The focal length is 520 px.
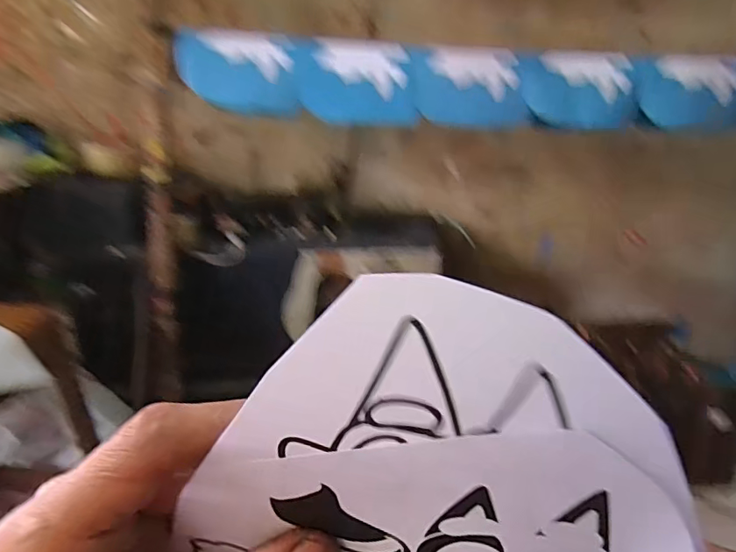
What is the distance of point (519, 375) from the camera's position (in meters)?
0.115

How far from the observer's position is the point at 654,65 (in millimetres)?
836

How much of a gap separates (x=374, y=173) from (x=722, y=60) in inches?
25.67

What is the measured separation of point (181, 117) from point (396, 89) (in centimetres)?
51.3

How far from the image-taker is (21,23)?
39.58 inches

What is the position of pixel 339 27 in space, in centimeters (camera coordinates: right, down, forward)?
(-5.7, -49.3, 103.8)

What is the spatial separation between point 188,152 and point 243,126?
5.11 inches

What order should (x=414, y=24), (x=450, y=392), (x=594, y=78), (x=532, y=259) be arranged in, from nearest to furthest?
1. (x=450, y=392)
2. (x=594, y=78)
3. (x=414, y=24)
4. (x=532, y=259)

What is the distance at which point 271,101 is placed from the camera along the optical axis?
0.845 m

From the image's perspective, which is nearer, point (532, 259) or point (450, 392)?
point (450, 392)

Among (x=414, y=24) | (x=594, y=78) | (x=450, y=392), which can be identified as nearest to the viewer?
(x=450, y=392)

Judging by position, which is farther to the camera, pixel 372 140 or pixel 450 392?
pixel 372 140

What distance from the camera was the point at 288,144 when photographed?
1.123 meters

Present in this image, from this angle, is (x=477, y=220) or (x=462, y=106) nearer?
(x=462, y=106)

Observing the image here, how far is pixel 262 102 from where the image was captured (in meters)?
0.848

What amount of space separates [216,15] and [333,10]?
0.744 feet

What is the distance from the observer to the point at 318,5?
1.023 metres

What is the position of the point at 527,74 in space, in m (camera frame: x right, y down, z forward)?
(0.256, -0.323, 0.837)

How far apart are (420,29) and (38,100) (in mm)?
801

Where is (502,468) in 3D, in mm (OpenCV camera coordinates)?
(32, 46, 124)

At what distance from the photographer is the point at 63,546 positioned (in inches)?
4.94

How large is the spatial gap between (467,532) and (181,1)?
43.54 inches

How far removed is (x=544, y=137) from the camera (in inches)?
45.51
